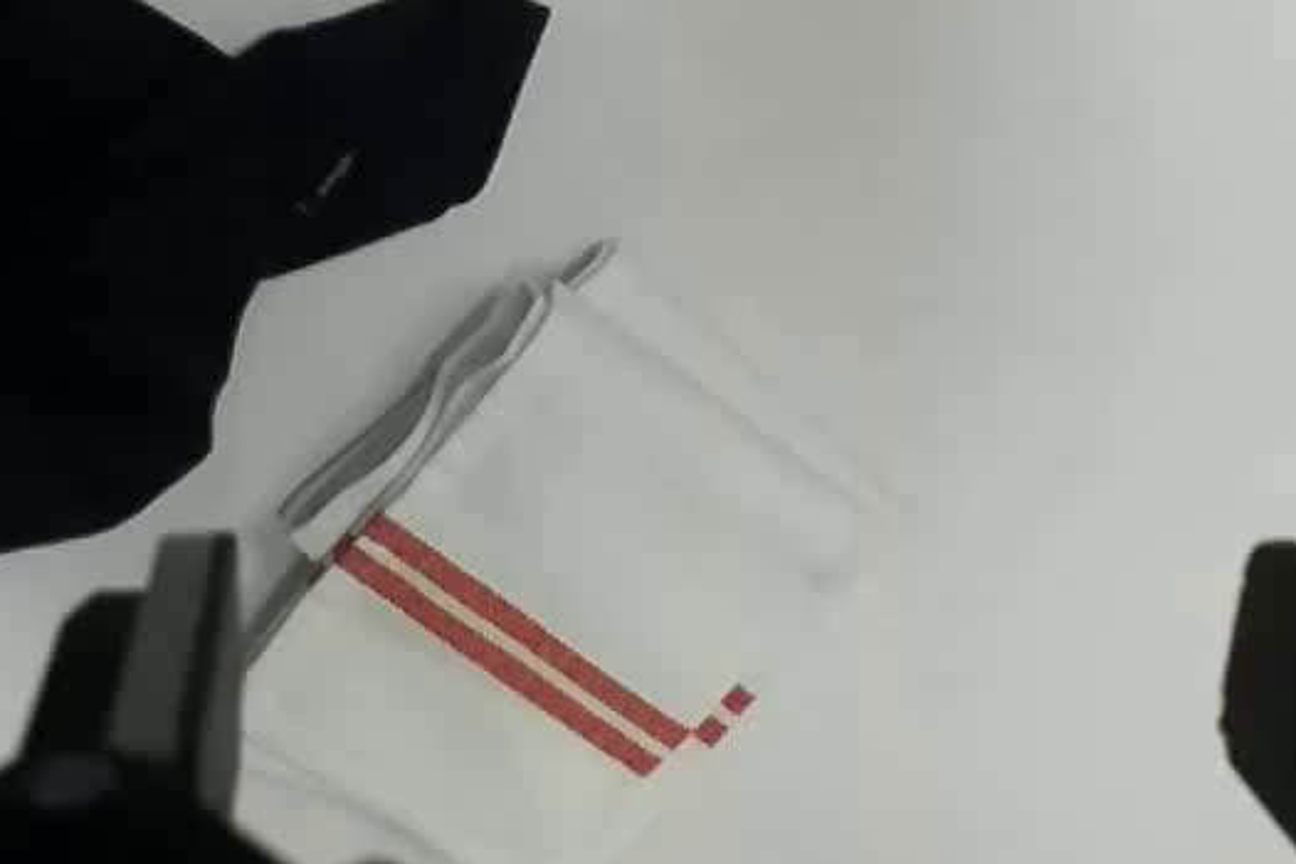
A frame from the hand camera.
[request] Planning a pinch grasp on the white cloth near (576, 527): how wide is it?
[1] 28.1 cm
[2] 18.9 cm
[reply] 2
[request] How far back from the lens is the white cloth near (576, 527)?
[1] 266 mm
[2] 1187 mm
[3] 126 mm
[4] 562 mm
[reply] 4
